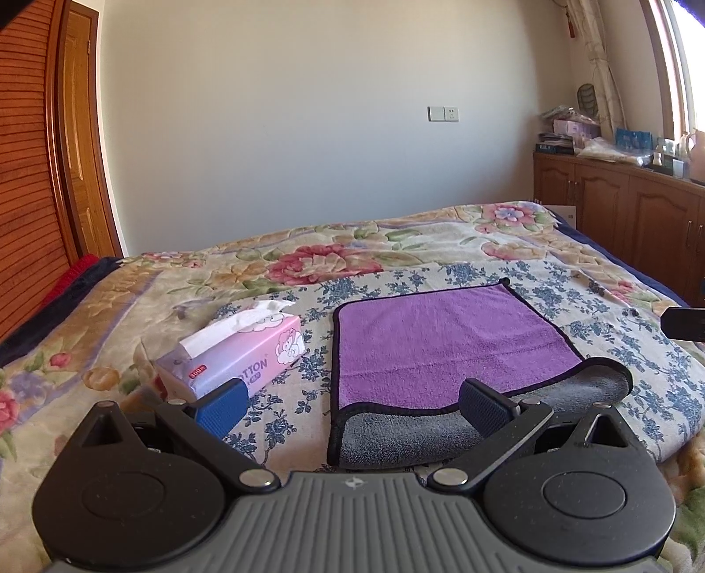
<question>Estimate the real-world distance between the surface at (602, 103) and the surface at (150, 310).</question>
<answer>6.9 feet</answer>
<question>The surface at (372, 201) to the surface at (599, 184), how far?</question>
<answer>3.9 feet</answer>
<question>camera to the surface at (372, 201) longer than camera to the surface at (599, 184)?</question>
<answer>yes</answer>
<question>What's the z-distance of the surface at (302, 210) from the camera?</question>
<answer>5.5 feet</answer>
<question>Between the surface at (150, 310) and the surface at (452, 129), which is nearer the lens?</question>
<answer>the surface at (150, 310)</answer>
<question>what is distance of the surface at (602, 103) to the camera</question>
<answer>3.6 feet</answer>
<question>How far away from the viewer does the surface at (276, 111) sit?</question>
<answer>4.6 feet</answer>
